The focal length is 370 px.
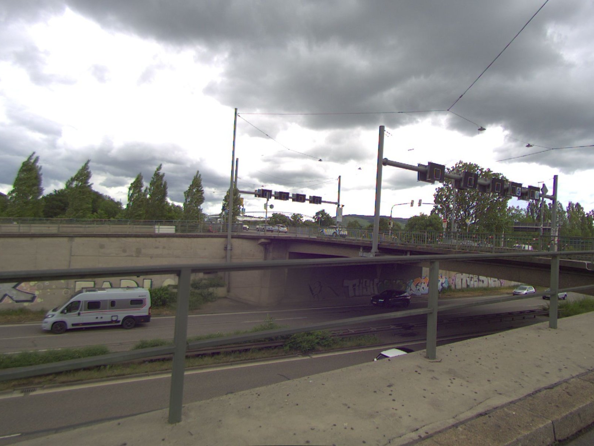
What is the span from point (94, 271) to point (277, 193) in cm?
3230

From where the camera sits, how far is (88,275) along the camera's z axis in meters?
29.2

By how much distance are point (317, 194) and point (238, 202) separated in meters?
14.2

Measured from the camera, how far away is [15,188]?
113 feet

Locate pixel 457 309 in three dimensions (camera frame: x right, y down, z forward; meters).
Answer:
(16.53, 8.54, 37.71)

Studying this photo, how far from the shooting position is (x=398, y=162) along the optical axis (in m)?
26.2

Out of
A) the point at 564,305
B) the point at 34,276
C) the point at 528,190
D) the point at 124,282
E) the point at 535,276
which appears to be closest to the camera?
the point at 535,276

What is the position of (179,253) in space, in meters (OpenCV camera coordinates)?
(-10.66, 2.63, 32.94)

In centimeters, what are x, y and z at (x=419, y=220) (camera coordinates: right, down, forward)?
(2468, -44, 7388)

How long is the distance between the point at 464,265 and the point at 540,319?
65.1ft

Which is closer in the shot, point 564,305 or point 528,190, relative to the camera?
point 528,190

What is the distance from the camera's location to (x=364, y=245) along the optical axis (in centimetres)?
2818

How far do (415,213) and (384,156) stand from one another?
52.6 m

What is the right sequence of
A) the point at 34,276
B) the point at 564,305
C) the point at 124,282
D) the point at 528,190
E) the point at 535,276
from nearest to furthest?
1. the point at 535,276
2. the point at 34,276
3. the point at 124,282
4. the point at 528,190
5. the point at 564,305

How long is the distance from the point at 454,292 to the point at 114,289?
4318 centimetres

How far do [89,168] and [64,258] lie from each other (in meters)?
14.3

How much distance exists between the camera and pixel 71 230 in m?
28.6

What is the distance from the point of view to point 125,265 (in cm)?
3063

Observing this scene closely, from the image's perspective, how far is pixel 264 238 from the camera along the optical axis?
119 ft

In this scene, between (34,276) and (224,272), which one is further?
(224,272)

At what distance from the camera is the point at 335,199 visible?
63902 millimetres

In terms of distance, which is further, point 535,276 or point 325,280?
point 325,280

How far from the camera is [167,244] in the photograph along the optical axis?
3243 centimetres
